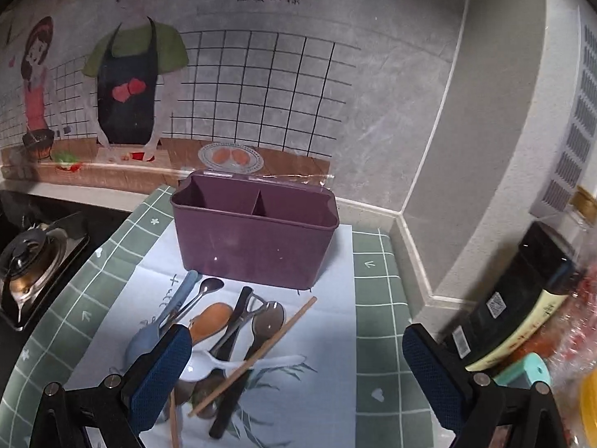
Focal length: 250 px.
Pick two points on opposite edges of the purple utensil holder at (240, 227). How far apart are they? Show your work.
Real span ≈ 13.2 cm
Edge pixels: (244, 281), (259, 178)
Apparent span = sqrt((259 - 244)^2 + (281 - 178)^2) = 104 px
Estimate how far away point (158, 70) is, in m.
0.29
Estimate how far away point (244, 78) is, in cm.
31.0
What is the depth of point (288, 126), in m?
0.36
